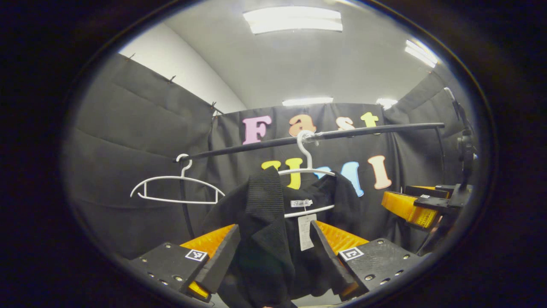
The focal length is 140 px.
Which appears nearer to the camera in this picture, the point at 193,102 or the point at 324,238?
the point at 324,238

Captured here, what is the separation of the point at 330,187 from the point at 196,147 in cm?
126.6

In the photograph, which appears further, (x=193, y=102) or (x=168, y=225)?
(x=193, y=102)

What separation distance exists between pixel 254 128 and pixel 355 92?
2.636m

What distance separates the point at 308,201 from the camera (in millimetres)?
324

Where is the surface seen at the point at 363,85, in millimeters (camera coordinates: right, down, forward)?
(1926, -1723, 2075)

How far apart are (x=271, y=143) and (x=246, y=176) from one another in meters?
0.883

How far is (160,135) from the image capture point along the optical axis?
31.31 inches

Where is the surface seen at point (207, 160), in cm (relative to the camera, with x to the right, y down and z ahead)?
(-68.7, 5.4, 131.8)

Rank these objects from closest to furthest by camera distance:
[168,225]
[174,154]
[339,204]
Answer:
[339,204] < [168,225] < [174,154]

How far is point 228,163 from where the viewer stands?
50.17 inches

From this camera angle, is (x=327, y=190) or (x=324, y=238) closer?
(x=324, y=238)

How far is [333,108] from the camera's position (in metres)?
1.116

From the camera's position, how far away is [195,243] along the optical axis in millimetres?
81

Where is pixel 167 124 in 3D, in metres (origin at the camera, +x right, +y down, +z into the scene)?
(-0.901, -0.304, 0.880)

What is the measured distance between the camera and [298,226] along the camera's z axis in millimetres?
279

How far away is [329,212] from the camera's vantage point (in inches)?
12.88

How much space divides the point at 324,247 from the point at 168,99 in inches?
57.09

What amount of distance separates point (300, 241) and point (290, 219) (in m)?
0.073

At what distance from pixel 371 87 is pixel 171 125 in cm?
349.7

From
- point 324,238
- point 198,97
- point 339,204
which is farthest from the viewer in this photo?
point 198,97

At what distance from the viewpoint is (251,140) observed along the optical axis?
135.2 cm

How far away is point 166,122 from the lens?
2.858 ft
